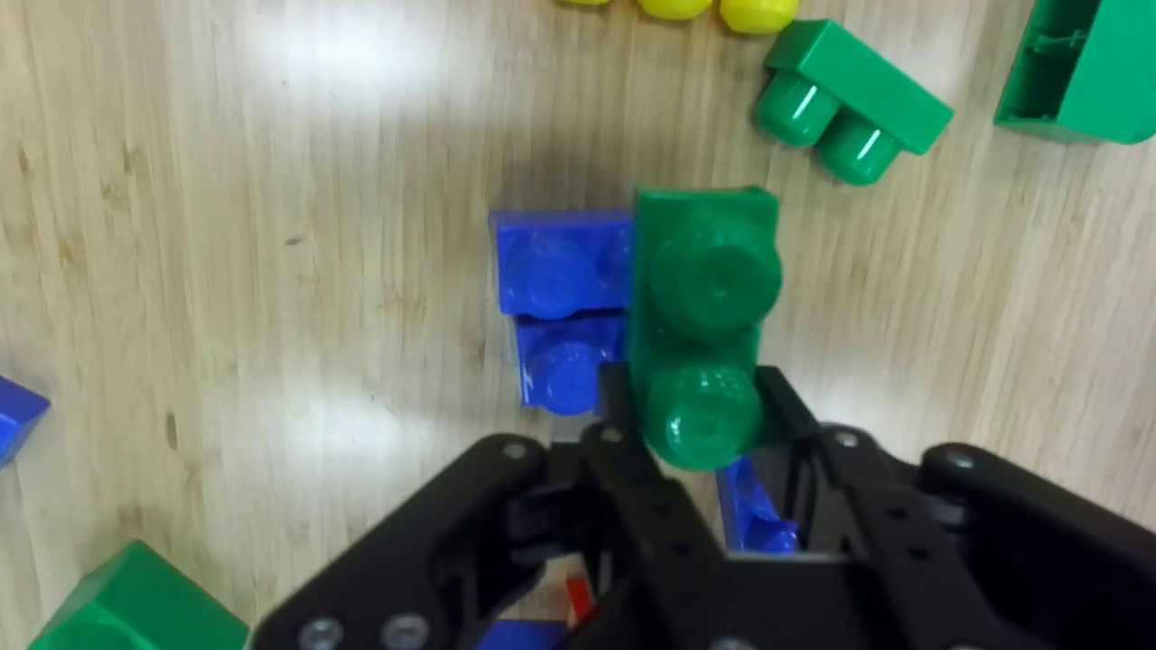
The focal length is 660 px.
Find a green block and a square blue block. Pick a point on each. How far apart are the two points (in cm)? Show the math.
Green block: at (844, 105), depth ≈ 24.3 cm
Square blue block: at (564, 249), depth ≈ 20.9 cm
Offset across the image ≈ 11.7 cm
Depth offset = 24.3 - 20.9 = 3.4 cm
Total distance = √(offset across the image² + depth offset²) = √(11.7² + 3.4²) = 12.2 cm
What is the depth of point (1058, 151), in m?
0.293
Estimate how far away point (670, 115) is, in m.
0.258
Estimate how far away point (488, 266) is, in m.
0.263
